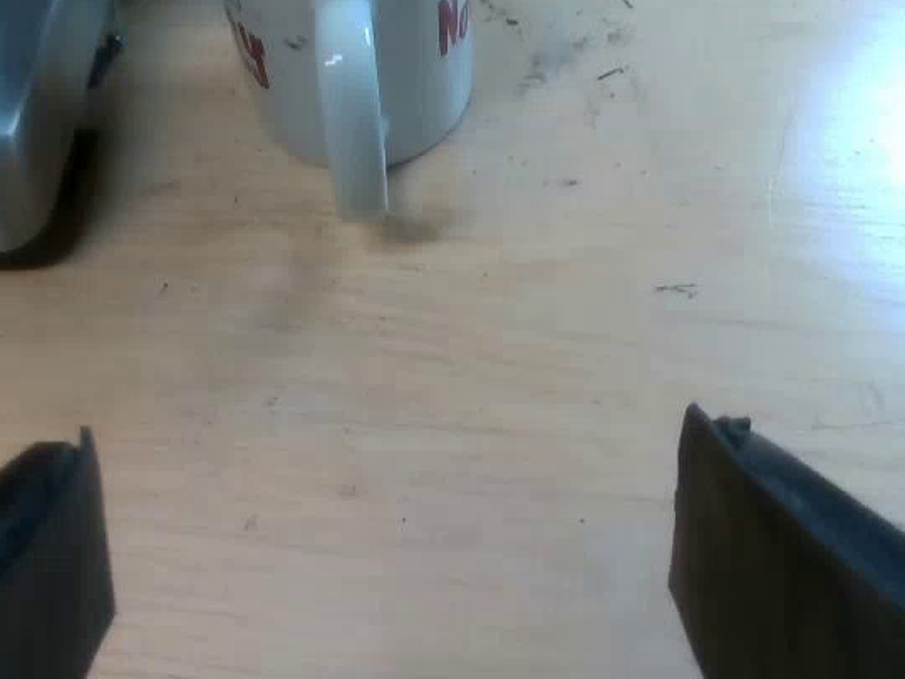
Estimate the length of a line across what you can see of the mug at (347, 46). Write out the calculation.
True size: about 7.8 cm
Opposite edges: (237, 46), (471, 46)
Apparent size = 471 - 237 = 234 px
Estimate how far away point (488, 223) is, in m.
0.34
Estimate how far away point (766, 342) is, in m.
0.30
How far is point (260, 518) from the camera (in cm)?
29.2
